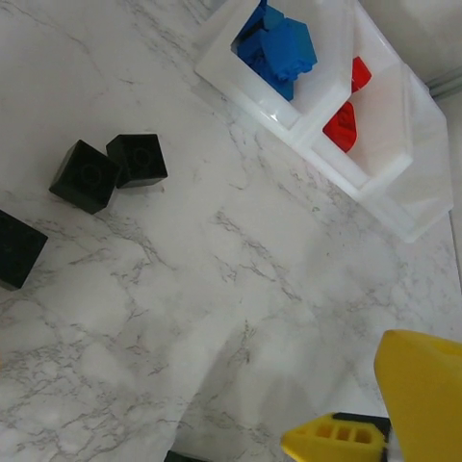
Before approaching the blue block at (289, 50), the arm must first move 8.8 centimeters right and 4.7 centimeters up.
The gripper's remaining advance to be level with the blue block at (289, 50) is 29.8 centimeters.
